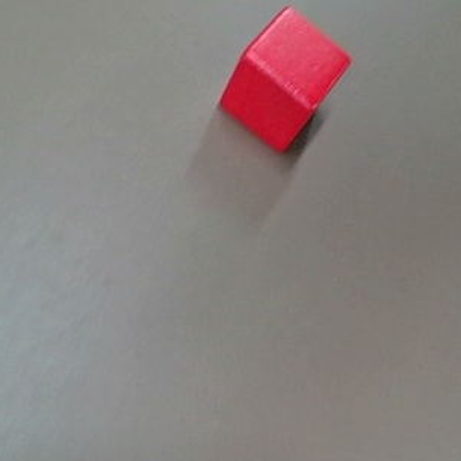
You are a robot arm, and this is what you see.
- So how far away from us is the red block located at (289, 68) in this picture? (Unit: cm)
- 31.6cm
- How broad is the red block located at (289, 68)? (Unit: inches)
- 2.6in
